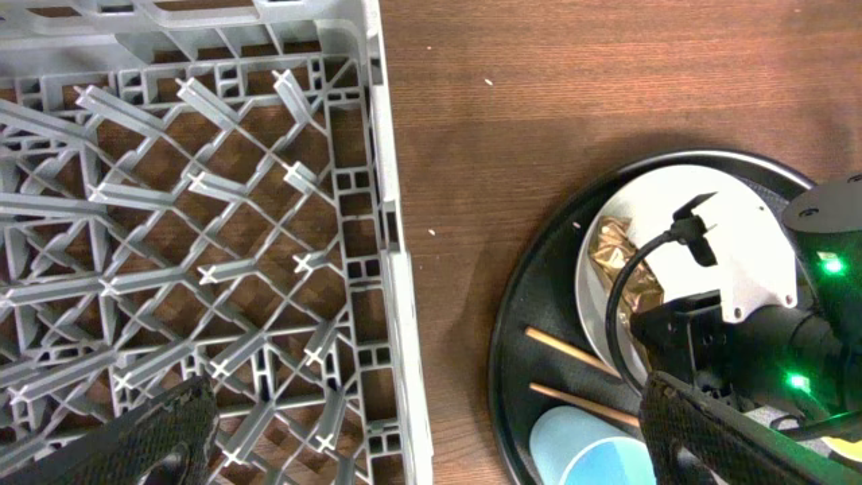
In the tool frame, the blue cup at (567,460) is offset from the fingertips by 9 cm to the right, 17 cm down and 12 cm forward.
Measured along the approach axis, the fingertips are short of the thin wooden chopstick at (552,392) by 20 cm.
The thin wooden chopstick at (552,392) is positioned to the gripper's right.
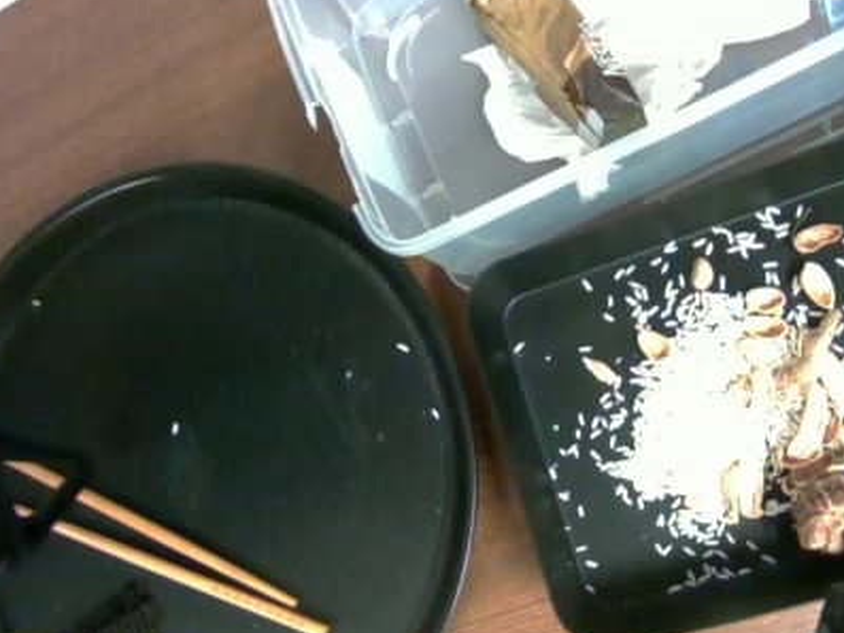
Measured along the approach axis, the fingertips are short of the thin wooden chopstick at (30,470) by 29 cm.
The thin wooden chopstick at (30,470) is positioned to the gripper's left.
